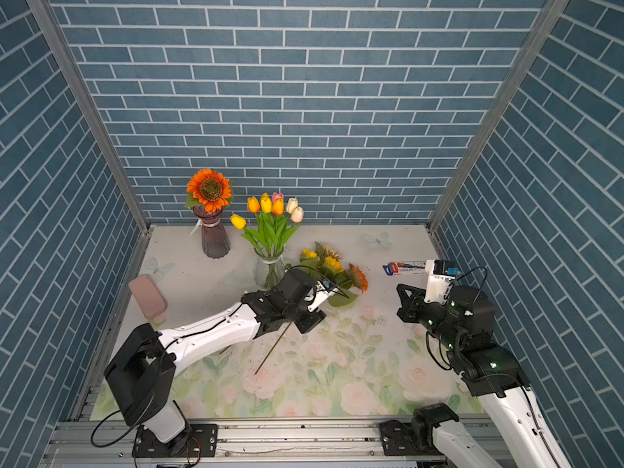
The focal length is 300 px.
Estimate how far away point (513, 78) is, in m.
0.821
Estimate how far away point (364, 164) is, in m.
1.052
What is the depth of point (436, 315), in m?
0.593
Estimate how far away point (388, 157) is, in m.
1.037
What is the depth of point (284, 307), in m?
0.626
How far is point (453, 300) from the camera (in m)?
0.523
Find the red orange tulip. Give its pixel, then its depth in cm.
(277, 205), 84.4 cm
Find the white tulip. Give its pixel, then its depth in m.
(291, 204), 0.865 m
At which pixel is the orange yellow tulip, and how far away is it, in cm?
(266, 202), 86.2 cm
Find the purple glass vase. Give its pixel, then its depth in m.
(215, 243), 1.080 m
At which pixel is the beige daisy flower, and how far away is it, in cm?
(328, 251), 106.7 cm
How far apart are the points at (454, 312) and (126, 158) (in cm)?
105.8
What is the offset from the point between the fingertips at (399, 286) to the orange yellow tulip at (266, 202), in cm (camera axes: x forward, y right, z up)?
13.6, -32.3, 22.2
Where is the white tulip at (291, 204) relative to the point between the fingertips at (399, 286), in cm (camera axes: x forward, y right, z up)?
13.9, -25.2, 21.7
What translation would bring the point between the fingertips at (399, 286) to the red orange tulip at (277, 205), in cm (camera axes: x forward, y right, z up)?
11.8, -29.3, 21.1
